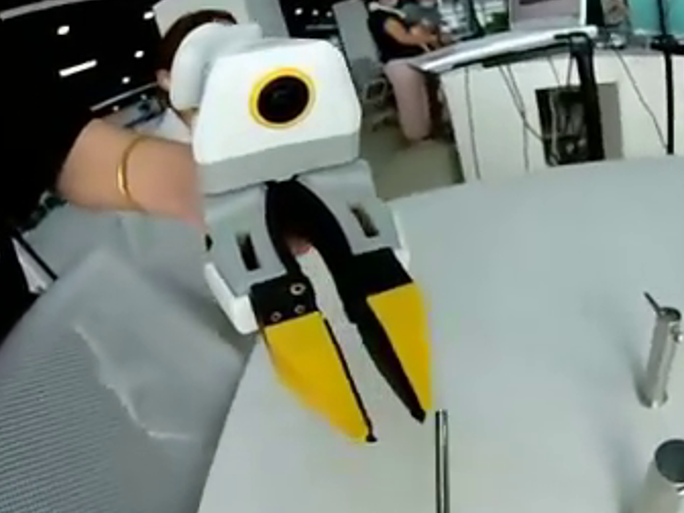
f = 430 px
**Measure the straight-line distance from the spot at (654, 412) to the spot at (532, 186). Answer in cm.**
Best guess: 34.0 cm.

**Measure the straight-line distance from the spot at (404, 334) to the spot at (86, 351). Answer in cm.**
Best guess: 24.9 cm.

**Measure the straight-line distance from the spot at (516, 387) to the spot at (332, 296). Answer in cm.**
Best guess: 20.3 cm.

**Please tell me the depth of the spot at (86, 351) as seen from the camera. Answer in cm.**
Approximately 27.2 cm.

**Depth to the spot at (532, 186), please. Answer in cm.**
46.9 cm, roughly.

**Is the gap between the camera and the spot at (404, 334) smaller than 6 cm? (Y/N)**
N

